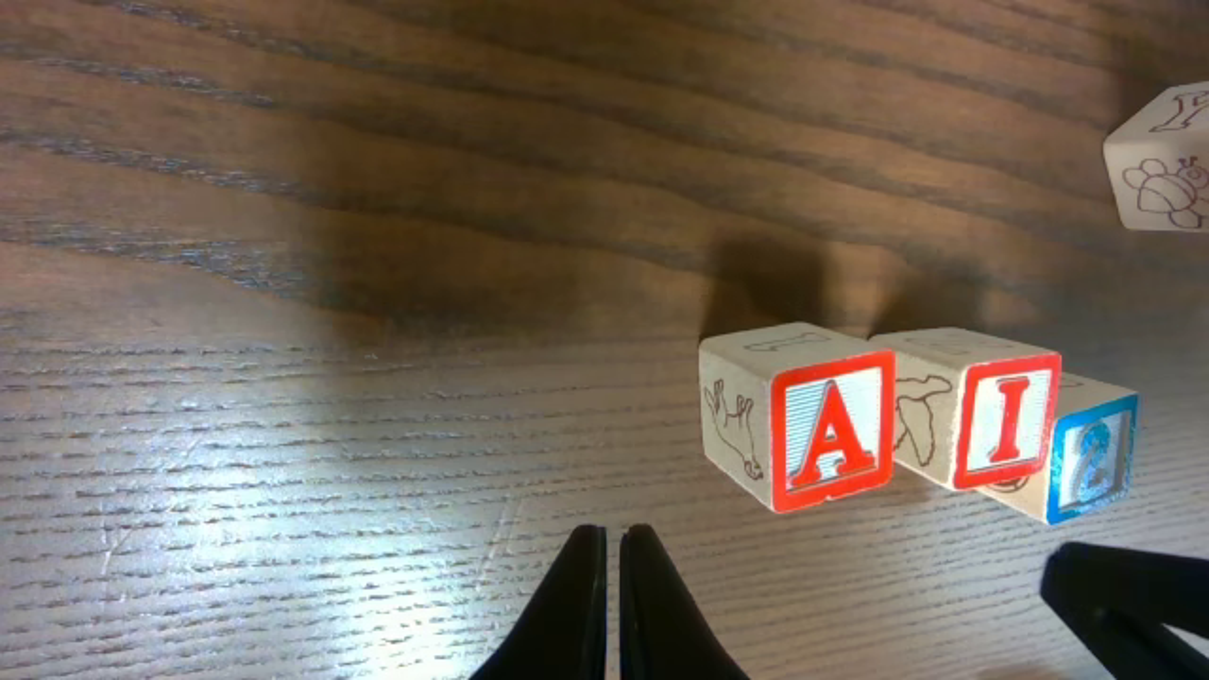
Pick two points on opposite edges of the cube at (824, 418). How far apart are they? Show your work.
Real size: about 3.9 cm
Opposite edges: (703, 418), (892, 418)
Size in pixels = 892 - 703 = 189 px
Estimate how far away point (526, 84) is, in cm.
11.7
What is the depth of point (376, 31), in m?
0.107
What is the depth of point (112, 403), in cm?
10.6
